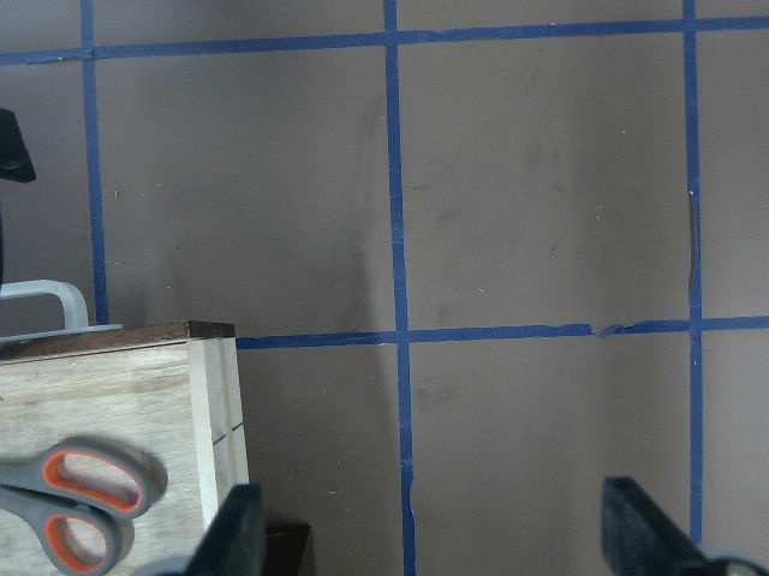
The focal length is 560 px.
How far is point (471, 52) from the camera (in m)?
0.44
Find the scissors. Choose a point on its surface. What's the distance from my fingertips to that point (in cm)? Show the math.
Where the fingertips would meet: at (428, 490), depth: about 16.0 cm
Scissors: at (54, 491), depth: about 33.5 cm
Ahead = object depth - fingertip depth = 33.5 - 16.0 = 17.5 cm
Right of the fingertips: about -21.2 cm
Down from the fingertips: about 6.4 cm
Straight-line distance = sqrt(ahead^2 + right^2 + down^2) = sqrt(17.5^2 + (-21.2)^2 + 6.4^2) = 28.2 cm
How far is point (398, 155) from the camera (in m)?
0.44
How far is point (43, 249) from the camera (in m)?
0.45
